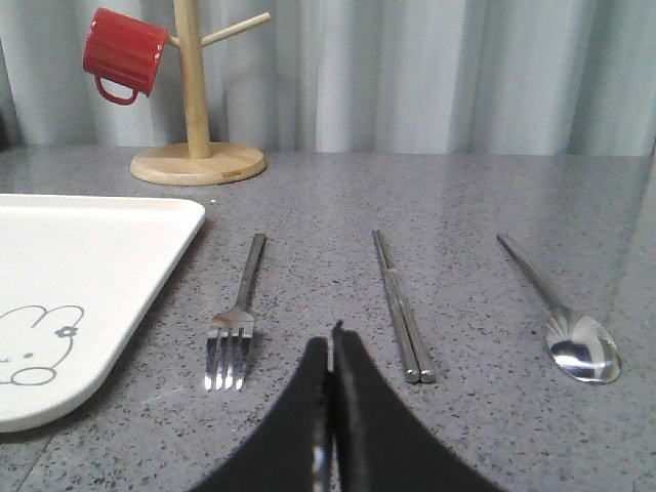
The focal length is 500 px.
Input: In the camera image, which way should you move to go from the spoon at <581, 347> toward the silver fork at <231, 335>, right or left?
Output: left
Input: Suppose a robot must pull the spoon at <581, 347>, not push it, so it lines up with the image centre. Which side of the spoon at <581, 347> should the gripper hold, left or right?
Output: left
